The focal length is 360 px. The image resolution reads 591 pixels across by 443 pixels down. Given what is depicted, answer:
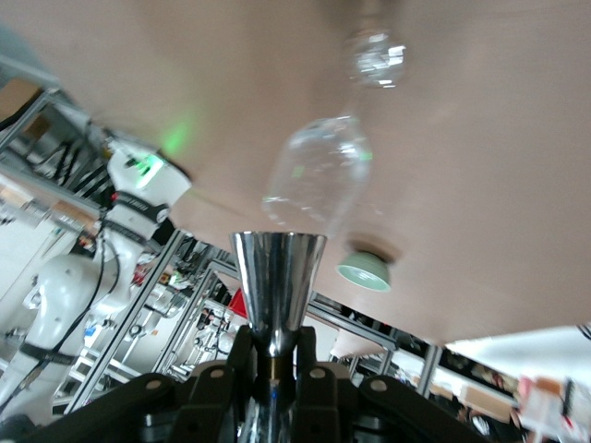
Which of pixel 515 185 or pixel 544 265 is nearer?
pixel 515 185

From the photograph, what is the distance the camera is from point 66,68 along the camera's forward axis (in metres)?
0.67

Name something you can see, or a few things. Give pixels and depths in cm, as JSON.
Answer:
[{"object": "green bowl", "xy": [364, 272], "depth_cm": 82.8}]

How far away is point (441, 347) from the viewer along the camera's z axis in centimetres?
139.4

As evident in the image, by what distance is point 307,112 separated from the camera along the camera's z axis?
1.601ft

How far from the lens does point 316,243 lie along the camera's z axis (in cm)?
14.4

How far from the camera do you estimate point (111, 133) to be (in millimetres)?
877

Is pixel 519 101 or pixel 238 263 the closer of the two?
pixel 238 263

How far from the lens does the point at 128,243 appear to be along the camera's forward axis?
0.83m

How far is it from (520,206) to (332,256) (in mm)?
571

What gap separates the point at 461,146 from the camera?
16.55 inches

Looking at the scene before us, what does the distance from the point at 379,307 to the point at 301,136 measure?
1.09m

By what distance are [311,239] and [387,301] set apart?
109.1 centimetres

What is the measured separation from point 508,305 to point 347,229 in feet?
1.29

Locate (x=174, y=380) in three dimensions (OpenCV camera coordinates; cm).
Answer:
(-4.2, 5.2, 12.0)

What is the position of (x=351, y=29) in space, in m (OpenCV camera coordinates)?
(0.052, -0.191, 0.346)

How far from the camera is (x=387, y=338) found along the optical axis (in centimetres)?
205.2

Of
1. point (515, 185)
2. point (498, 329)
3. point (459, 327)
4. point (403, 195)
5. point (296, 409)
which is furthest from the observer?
point (459, 327)
